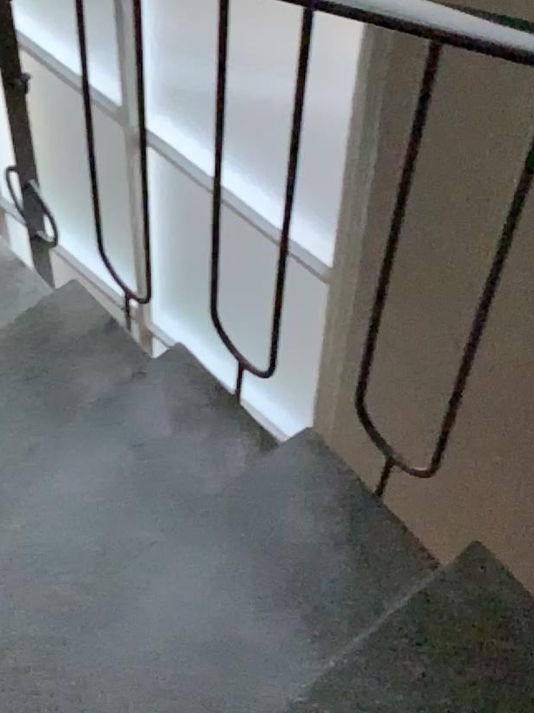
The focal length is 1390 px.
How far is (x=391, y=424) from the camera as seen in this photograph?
8.30 ft

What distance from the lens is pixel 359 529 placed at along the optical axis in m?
1.97

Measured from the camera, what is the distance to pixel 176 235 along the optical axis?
10.2 feet

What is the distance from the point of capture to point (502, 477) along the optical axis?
244 cm

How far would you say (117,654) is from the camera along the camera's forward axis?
190cm

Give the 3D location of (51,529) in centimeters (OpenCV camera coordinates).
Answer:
(-32, 26, 213)

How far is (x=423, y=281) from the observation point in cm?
219

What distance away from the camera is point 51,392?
2.43 metres

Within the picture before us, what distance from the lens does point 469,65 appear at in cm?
182

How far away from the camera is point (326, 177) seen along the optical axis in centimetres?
257
